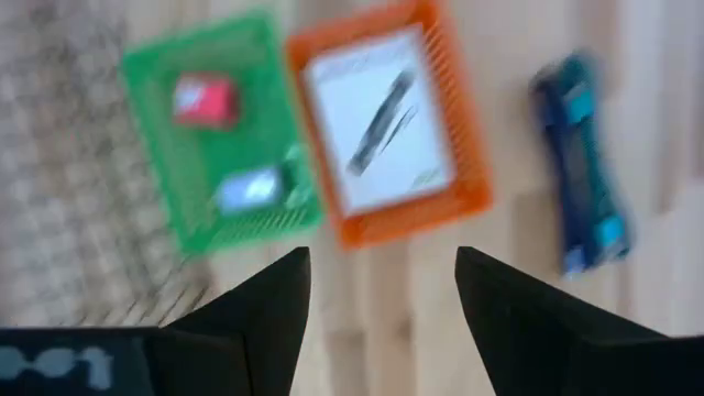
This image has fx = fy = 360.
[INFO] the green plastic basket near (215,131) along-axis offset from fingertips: 0.215 m.
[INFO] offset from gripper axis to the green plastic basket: 0.132 m to the left, then 0.007 m up.
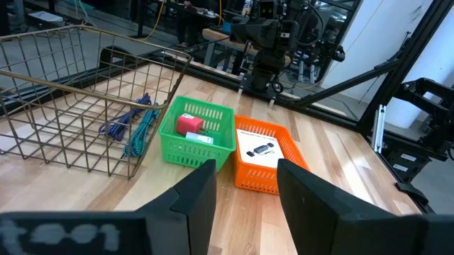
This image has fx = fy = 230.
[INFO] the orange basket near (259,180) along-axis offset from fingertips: 0.203 m.
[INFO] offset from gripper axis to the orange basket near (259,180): 0.035 m to the right, then 0.134 m down.
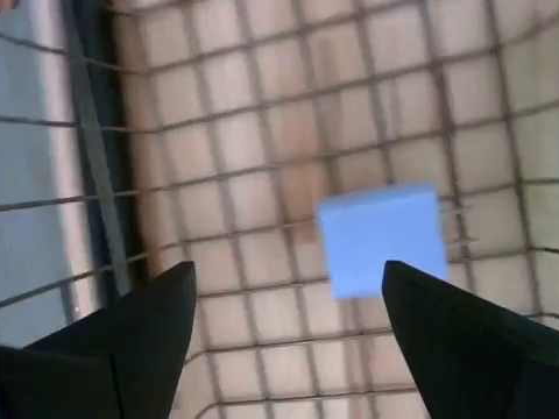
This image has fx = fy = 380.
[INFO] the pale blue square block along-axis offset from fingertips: 0.041 m.
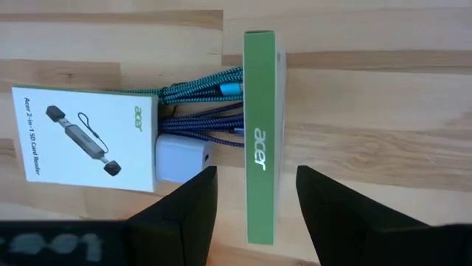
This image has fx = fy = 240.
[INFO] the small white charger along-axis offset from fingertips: 0.095 m.
